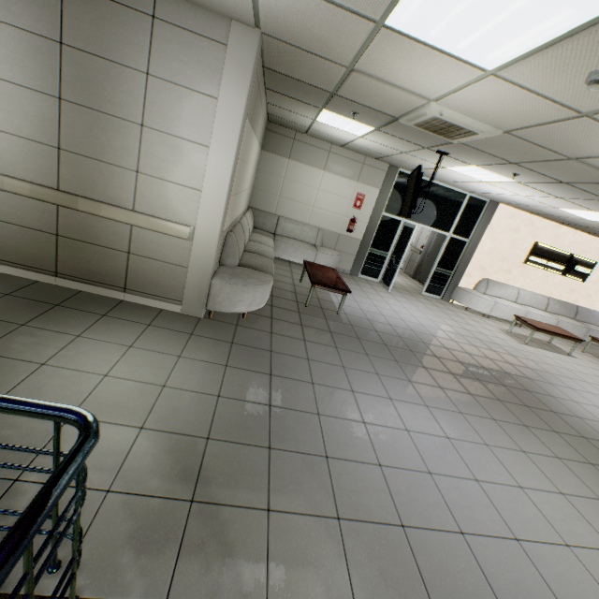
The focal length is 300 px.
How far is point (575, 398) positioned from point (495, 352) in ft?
4.79

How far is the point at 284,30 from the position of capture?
284cm

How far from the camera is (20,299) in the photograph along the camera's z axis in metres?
3.29

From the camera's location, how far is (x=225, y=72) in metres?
3.12

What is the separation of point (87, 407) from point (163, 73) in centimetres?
328

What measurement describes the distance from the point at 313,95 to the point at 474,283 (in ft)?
26.6

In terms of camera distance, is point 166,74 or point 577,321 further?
point 577,321

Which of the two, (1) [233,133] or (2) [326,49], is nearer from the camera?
(2) [326,49]

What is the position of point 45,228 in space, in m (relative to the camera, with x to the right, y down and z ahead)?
(-3.03, -0.84, 3.57)

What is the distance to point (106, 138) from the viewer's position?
328 cm

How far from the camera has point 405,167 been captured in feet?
26.0

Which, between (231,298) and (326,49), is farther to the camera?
(231,298)

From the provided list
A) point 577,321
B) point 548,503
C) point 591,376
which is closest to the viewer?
point 548,503

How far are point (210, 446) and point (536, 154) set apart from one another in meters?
5.20

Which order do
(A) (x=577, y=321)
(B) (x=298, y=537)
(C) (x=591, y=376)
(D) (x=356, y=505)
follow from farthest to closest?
(A) (x=577, y=321), (C) (x=591, y=376), (D) (x=356, y=505), (B) (x=298, y=537)

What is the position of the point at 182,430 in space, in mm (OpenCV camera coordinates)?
(-924, 1035, 2375)

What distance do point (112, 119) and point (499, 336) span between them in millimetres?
9065

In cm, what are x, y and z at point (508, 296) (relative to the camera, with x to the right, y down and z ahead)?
(683, -11, 978)

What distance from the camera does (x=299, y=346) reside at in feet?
13.7

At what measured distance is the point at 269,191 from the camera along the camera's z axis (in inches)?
328

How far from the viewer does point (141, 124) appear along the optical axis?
3.26 m

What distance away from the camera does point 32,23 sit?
288 cm

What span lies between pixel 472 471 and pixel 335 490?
155 centimetres
